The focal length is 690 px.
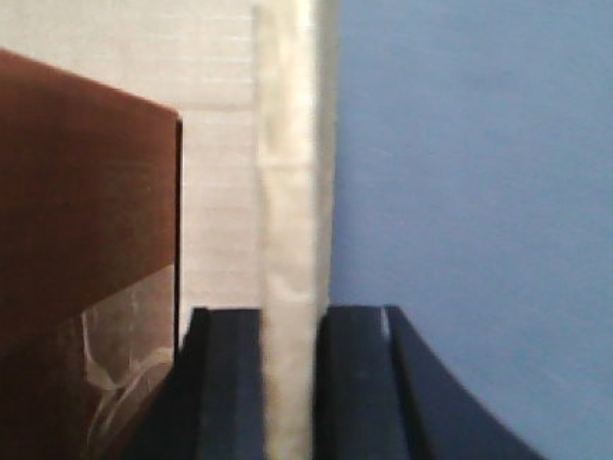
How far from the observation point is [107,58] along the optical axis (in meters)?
0.280

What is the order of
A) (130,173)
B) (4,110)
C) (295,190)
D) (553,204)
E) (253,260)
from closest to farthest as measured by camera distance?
(295,190) < (4,110) < (130,173) < (253,260) < (553,204)

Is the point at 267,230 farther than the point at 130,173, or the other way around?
the point at 130,173

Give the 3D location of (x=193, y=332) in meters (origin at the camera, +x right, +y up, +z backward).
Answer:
(-0.017, -0.015, -0.104)

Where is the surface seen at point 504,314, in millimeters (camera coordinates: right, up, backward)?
(145, -61, -521)

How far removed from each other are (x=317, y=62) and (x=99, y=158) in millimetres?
91

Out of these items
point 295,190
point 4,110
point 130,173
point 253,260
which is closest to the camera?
point 295,190

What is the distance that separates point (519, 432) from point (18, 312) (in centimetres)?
42.8

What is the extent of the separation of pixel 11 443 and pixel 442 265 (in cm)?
44.4

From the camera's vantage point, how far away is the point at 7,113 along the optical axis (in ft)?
0.374

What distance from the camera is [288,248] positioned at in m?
0.086

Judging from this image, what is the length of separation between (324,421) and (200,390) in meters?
0.016

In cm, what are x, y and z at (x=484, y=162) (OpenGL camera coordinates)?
(14.7, 5.6, -57.4)

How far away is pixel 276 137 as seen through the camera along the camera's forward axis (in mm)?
83

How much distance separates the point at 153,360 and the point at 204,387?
0.132m

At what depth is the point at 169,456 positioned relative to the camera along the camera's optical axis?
80 millimetres

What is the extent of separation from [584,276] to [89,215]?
1.477 feet

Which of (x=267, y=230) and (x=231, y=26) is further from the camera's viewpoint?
(x=231, y=26)

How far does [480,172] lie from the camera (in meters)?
0.570

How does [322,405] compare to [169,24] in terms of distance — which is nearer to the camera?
[322,405]

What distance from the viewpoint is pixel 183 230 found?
27.0 centimetres

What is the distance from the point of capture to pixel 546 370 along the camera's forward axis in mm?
497

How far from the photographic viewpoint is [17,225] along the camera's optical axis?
0.388 ft
